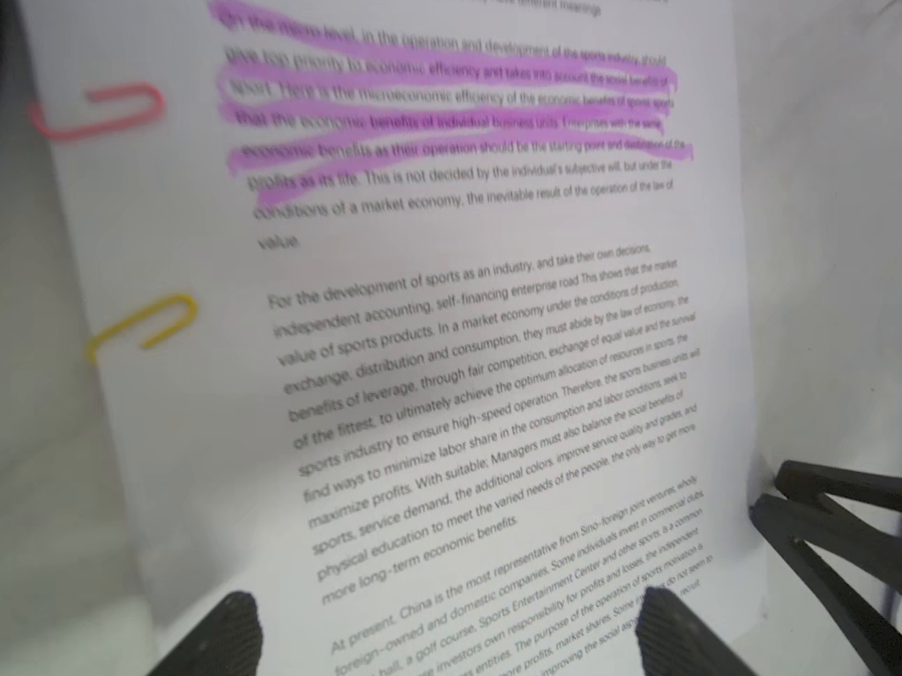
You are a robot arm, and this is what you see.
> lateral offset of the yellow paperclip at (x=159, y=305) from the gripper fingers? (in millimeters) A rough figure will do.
59 mm to the left
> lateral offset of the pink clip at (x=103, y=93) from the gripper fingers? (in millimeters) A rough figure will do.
66 mm to the left
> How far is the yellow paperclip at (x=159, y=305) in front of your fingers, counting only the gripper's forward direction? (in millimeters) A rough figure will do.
Roughly 30 mm
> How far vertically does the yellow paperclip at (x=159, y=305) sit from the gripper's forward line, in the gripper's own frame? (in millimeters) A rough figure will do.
50 mm up
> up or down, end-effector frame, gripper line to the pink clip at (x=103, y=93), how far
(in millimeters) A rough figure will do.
88 mm up
